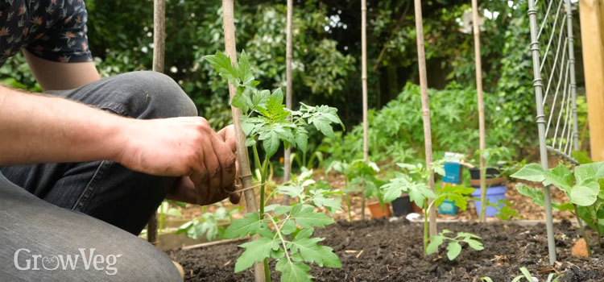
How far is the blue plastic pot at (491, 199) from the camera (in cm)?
355.1
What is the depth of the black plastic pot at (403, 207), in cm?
327.7
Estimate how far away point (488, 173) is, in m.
3.708
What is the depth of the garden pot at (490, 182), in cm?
361.4
